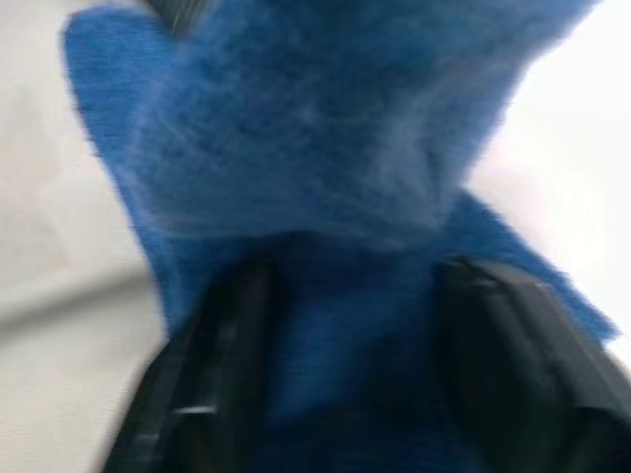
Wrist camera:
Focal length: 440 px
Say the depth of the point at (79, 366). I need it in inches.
approx. 3.5 inches
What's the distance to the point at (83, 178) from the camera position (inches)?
approx. 4.2 inches
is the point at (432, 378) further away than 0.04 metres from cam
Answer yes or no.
yes
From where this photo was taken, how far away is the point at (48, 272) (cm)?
approx. 9.6 centimetres
